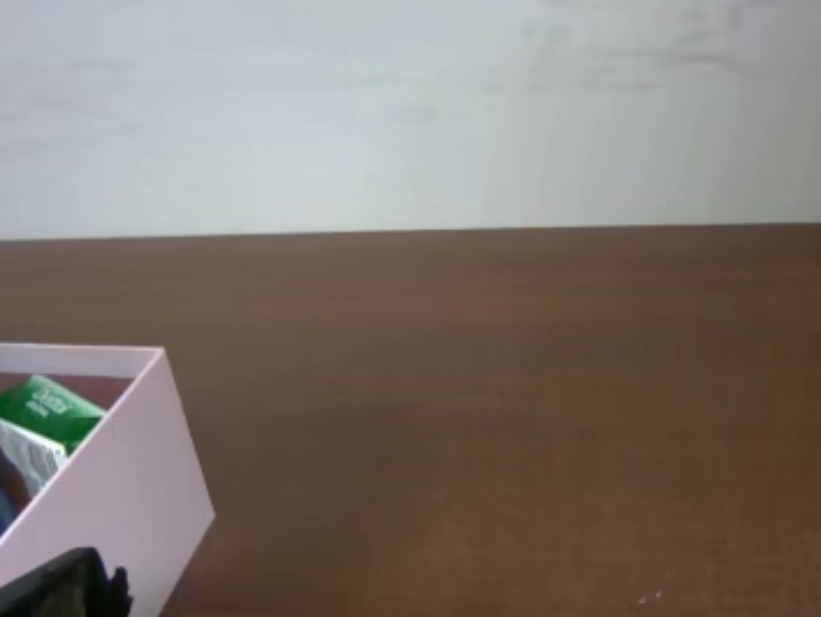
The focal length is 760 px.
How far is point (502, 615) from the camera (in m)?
0.295
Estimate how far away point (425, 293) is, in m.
0.536
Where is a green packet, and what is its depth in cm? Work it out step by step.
Position in the image: (45, 418)
Endpoints: (5, 454), (64, 389)
Size in the image = sqrt((64 - 5)^2 + (454 - 389)^2) = 88 px
True size: about 3.1 cm
Depth = focal length * true size / size in the image = 760 * 3.1 / 88 = 26.8 cm
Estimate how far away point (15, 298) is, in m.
0.561
